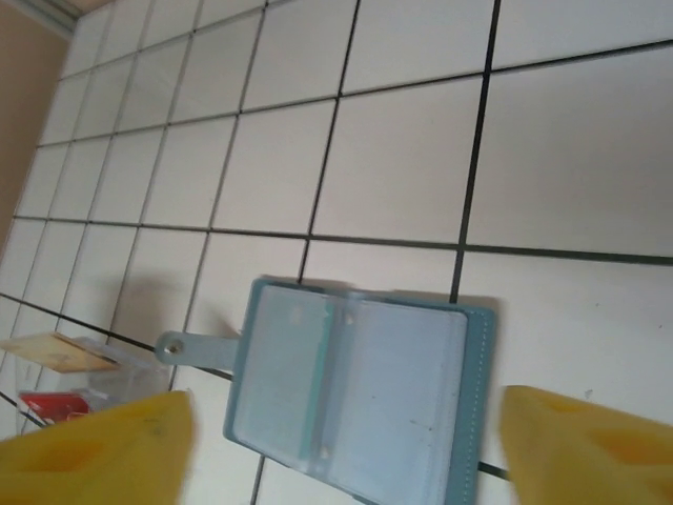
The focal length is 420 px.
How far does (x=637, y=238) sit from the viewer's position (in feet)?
0.566

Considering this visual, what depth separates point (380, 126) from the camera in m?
0.258

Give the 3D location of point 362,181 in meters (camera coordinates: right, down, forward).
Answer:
(0.016, -0.046, 0.256)

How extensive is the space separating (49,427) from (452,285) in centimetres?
17.7

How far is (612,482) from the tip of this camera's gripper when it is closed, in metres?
0.051

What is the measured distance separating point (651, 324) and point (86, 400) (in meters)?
0.311

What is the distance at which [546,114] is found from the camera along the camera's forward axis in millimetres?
205

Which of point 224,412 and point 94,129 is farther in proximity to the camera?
point 94,129

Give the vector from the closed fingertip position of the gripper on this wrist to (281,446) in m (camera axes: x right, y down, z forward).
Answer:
(-0.033, 0.073, 0.142)

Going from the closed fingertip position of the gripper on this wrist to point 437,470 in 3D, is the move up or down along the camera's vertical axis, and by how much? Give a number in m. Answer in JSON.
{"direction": "down", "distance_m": 0.063}

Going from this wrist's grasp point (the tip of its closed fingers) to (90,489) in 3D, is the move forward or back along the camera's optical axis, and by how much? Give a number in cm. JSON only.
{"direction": "back", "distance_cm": 3.5}

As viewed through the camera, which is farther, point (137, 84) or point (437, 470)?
point (137, 84)

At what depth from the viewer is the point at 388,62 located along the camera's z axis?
26.6 cm

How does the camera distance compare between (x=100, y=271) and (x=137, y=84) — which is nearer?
(x=100, y=271)

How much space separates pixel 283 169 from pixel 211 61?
0.163 metres

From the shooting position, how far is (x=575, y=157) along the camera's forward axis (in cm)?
19.3

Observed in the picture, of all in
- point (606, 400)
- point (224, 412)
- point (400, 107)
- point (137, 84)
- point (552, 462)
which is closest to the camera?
point (552, 462)

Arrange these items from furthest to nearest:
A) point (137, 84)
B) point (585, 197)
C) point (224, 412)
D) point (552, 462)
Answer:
1. point (137, 84)
2. point (224, 412)
3. point (585, 197)
4. point (552, 462)

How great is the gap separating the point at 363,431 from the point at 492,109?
182 mm

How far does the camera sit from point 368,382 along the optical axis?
215mm

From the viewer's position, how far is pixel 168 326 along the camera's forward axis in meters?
0.325

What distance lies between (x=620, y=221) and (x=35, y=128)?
0.717 meters

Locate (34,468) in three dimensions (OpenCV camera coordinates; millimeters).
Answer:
(-47, 33, 64)

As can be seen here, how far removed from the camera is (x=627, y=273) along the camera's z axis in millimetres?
172

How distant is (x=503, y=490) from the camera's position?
0.584ft

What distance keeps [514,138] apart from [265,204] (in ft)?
0.551

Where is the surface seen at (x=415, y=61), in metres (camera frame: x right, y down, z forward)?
(0.049, -0.120, 0.255)
